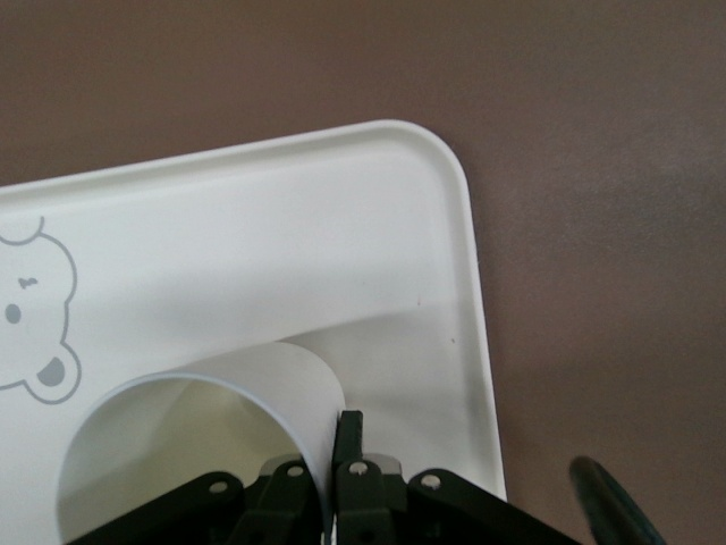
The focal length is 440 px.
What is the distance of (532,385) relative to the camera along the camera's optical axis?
18.8 cm

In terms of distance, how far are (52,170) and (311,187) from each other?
0.129m

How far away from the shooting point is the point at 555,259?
0.185 meters

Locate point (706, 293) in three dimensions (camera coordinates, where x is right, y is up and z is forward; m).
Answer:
(0.140, -0.008, 0.178)

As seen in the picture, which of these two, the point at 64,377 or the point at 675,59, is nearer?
the point at 675,59

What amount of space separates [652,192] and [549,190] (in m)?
0.041

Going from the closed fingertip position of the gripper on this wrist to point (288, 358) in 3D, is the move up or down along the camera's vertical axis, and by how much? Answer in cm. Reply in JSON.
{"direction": "up", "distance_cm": 2.7}

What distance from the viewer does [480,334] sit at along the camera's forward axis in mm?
181

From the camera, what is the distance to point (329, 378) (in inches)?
7.20

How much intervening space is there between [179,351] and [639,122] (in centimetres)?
22.3

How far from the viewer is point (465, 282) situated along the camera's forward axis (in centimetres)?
18.4

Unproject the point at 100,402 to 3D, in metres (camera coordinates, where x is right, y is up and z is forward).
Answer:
(-0.077, -0.037, 0.127)

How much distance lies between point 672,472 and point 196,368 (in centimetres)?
19.4

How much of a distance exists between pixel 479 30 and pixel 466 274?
104 millimetres

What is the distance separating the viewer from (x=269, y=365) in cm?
15.2

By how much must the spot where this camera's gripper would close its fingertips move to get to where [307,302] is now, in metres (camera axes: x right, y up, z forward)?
(-0.015, 0.047, 0.031)

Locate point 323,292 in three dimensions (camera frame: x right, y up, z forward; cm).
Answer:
(-1.8, -0.8, 19.4)

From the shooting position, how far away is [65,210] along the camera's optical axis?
207mm

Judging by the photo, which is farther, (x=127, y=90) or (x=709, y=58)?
(x=127, y=90)

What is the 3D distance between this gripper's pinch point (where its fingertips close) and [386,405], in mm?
35

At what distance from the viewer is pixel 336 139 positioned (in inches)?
7.28

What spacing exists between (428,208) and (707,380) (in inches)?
5.33

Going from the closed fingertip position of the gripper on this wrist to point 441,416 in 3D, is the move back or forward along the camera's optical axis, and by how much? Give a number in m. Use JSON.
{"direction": "forward", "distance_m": 0.026}

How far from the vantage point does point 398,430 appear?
192 millimetres
